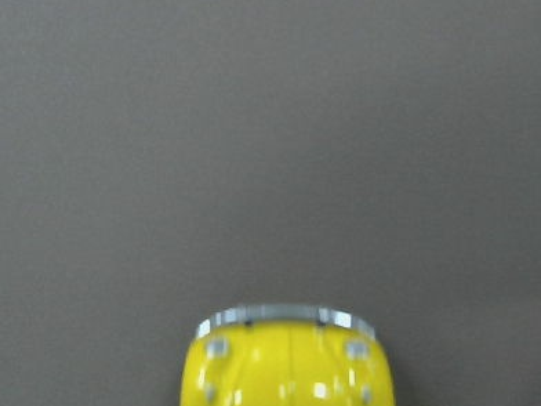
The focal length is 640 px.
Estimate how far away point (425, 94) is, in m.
0.175
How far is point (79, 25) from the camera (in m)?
0.180
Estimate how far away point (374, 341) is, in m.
0.151
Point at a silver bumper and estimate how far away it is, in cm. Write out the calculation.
Position in the image: (273, 316)
Endpoints: (203, 320), (367, 322)
Span in pixels = √((367 - 203)² + (322 - 320)²) = 164 px
Physical span ≈ 4.2 cm
Depth = focal length · physical span / span in pixels = 640 · 4.2 / 164 = 16.4 cm
